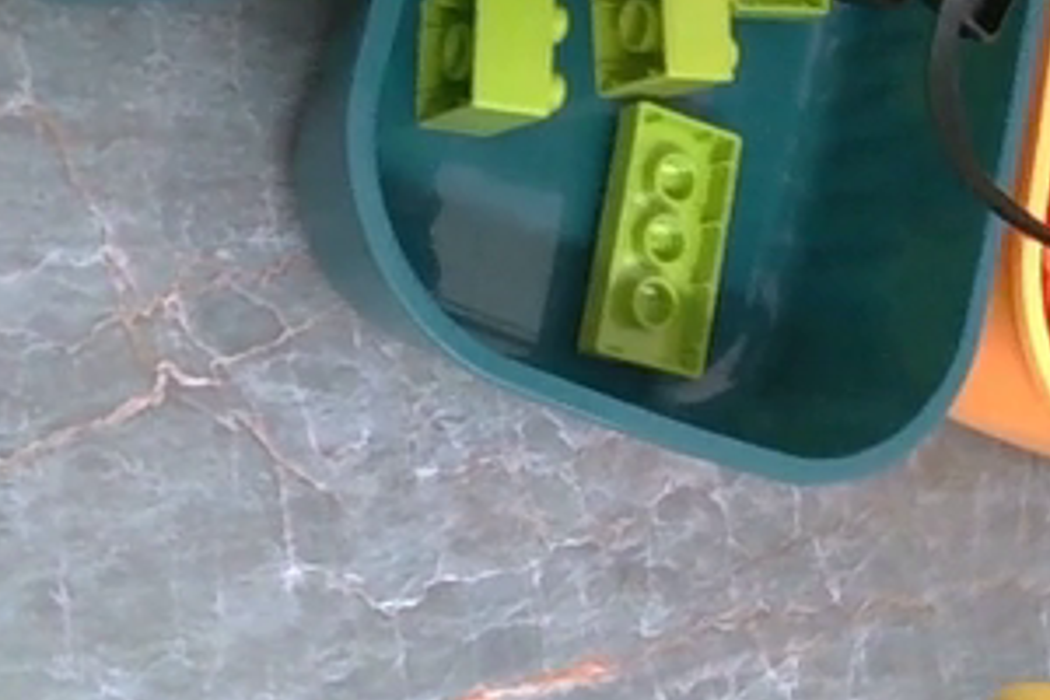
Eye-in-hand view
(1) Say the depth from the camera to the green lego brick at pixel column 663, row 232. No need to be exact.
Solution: 35 centimeters
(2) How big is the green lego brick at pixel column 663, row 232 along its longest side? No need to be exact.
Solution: 6 centimeters
